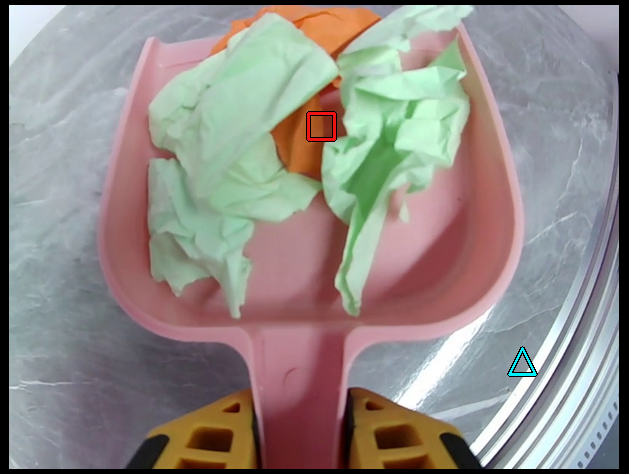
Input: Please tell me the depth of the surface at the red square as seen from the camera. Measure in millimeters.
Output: approx. 93mm
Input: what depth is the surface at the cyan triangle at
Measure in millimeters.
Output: approx. 166mm
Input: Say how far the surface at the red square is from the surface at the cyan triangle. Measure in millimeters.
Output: approx. 195mm
